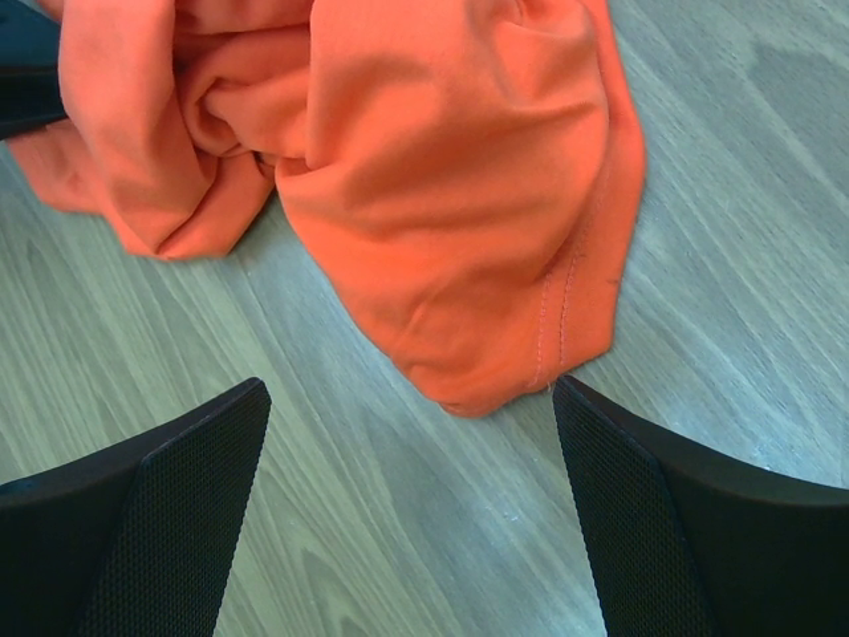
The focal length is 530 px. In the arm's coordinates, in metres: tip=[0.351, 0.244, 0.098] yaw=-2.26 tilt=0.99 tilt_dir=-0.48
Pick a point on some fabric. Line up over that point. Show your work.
Fabric: at (449, 145)
Going straight down, the gripper lands at: (463, 382)
Error right in the picture ≈ 0.006 m, after correcting for the viewing angle (in raw pixels, the point is left of the landing spot)
Error up in the picture ≈ 0.081 m
Picture right, in the arm's axes = (cos(yaw), sin(yaw)) = (cos(-2.26), sin(-2.26)) = (-0.636, -0.772)
Picture up, in the arm's axes = (-sin(yaw), cos(yaw)) = (0.772, -0.636)
Move = error right × picture right + error up × picture up = 0.006 × (-0.636, -0.772) + 0.081 × (0.772, -0.636) = (0.059, -0.056) m
New position = tip + move = (0.351, 0.244) + (0.059, -0.056) = (0.410, 0.188) m
Length of the move = √(0.059² + (-0.056)²) = 0.081 m
Lined up before the move (within 0.02 m)? 0.081 ≥ 0.02, so no
